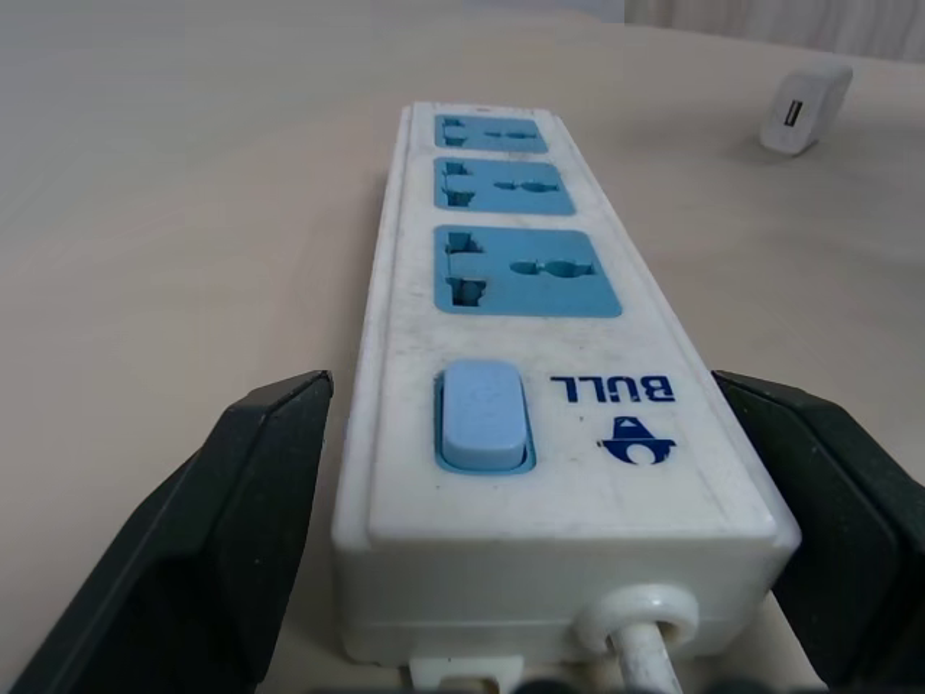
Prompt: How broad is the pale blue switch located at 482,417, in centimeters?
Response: 1.1 centimeters

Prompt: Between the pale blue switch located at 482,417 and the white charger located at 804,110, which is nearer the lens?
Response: the pale blue switch

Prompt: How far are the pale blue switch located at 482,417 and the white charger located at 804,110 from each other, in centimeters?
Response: 26.9 centimeters

